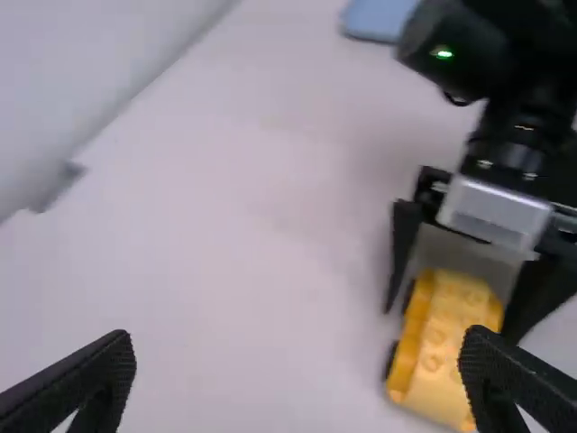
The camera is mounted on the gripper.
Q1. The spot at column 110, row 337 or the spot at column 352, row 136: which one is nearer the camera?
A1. spot at column 110, row 337

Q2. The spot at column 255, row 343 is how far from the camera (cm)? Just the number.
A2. 25.7

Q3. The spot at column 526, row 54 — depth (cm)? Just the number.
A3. 17.2

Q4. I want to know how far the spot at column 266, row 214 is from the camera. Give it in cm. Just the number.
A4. 32.0

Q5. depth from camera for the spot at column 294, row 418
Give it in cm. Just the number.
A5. 22.8

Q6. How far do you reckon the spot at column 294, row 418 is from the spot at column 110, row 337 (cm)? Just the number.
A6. 18.0

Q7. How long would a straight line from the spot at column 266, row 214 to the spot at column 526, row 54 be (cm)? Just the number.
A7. 21.8

